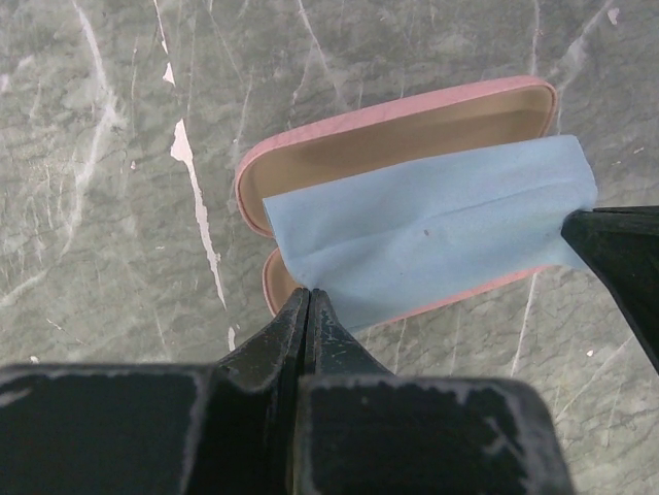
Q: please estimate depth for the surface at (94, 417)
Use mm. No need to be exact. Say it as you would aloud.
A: thirty-one millimetres
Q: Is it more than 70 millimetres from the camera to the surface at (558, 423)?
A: nope
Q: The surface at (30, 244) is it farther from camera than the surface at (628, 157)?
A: nope
